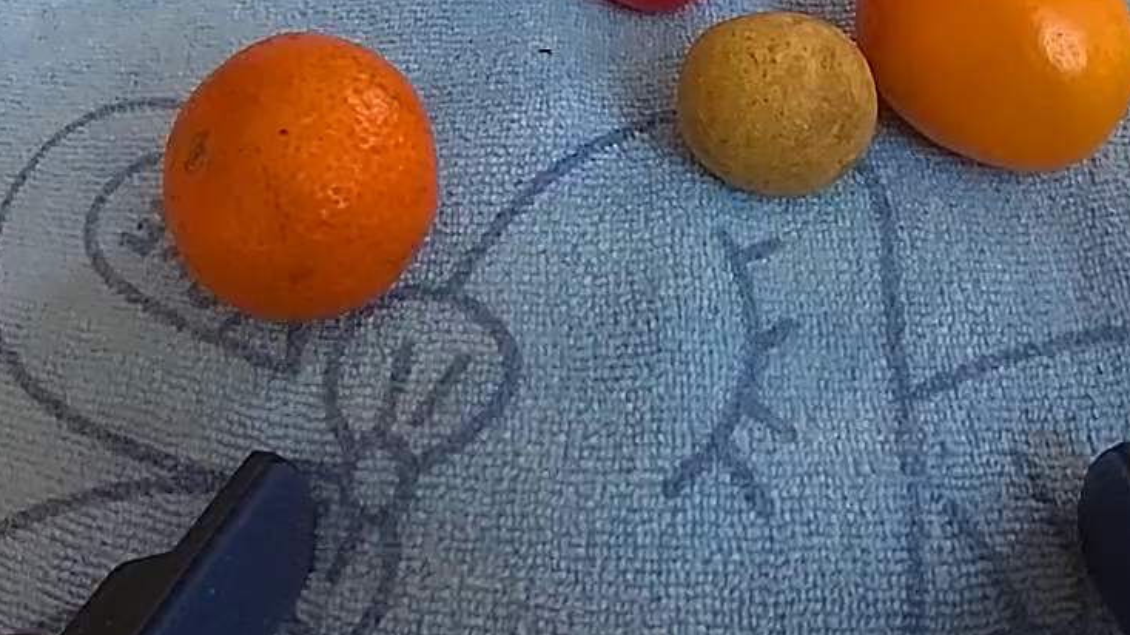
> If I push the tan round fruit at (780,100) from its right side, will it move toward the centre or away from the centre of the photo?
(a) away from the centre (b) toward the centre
b
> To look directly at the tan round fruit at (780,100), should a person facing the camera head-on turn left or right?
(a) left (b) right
a
